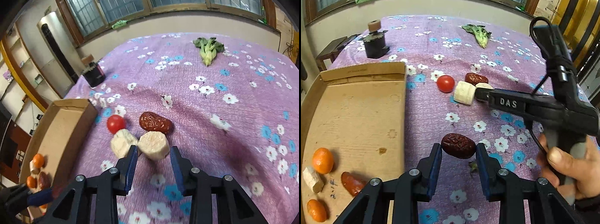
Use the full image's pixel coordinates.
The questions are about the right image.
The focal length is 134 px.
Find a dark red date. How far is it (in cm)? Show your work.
Position in the image: (458, 146)
Edge pixels: (454, 156), (463, 134)
Size in pixels = sqrt((463 - 454)^2 + (156 - 134)^2) = 24 px
Actual size ≈ 2.2 cm
Distance from the camera = focal length * actual size / size in pixels = 134 * 2.2 / 24 = 12.3 cm
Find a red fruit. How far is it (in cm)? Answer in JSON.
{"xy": [353, 184], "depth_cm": 9.2}
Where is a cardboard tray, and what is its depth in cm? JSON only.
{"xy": [356, 109], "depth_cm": 17.2}
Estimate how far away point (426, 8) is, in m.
0.916
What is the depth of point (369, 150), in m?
0.144
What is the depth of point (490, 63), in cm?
31.6
